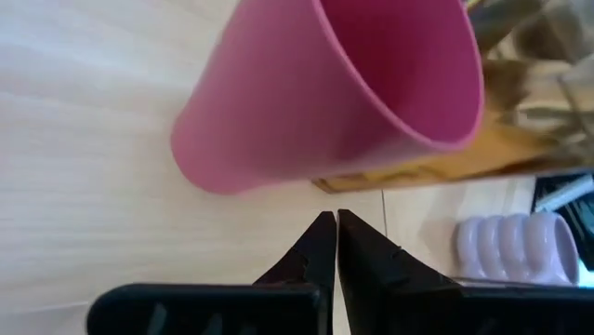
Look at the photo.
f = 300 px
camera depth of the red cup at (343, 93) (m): 0.070
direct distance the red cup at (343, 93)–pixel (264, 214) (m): 0.122
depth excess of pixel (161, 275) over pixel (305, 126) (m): 0.054
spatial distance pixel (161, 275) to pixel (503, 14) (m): 0.184
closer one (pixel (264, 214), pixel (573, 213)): pixel (264, 214)
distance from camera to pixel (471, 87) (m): 0.107
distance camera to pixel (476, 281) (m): 0.373
